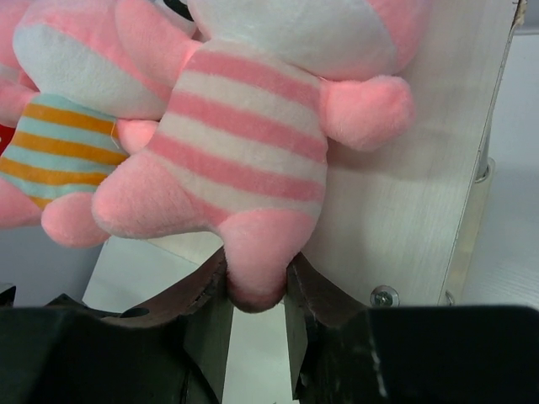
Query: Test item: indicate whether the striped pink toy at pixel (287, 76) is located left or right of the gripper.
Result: Right.
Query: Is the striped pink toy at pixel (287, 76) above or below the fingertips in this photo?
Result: In the photo, the striped pink toy at pixel (287, 76) is above the fingertips.
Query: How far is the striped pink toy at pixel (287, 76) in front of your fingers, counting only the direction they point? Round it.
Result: Approximately 1 inch.
